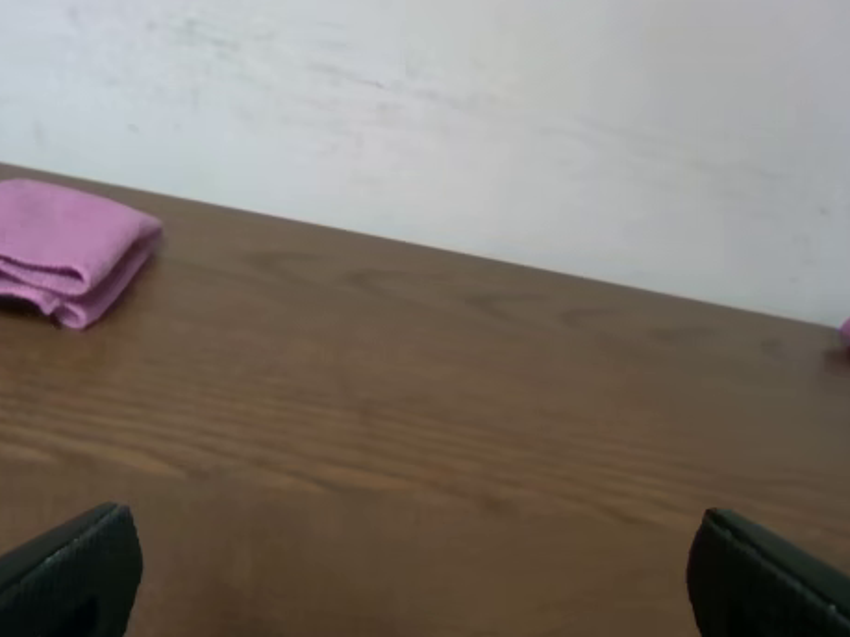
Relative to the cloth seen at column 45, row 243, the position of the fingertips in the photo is lower.
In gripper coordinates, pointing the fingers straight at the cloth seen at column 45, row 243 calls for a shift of 23 cm to the left and 5 cm down.
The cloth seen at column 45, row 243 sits 37 cm from the gripper's fingertips.
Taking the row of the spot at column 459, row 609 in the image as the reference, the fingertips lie above it.
